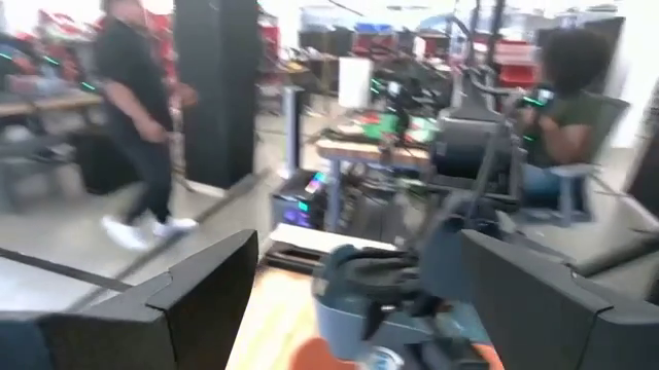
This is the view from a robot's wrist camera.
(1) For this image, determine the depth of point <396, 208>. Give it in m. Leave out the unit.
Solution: 2.36
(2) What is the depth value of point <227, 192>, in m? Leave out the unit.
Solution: 3.12
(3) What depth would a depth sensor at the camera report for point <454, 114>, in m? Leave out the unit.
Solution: 0.31
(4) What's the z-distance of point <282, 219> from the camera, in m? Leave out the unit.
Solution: 1.90
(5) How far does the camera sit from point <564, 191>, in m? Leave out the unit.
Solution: 1.66
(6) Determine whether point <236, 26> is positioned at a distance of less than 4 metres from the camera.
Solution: yes
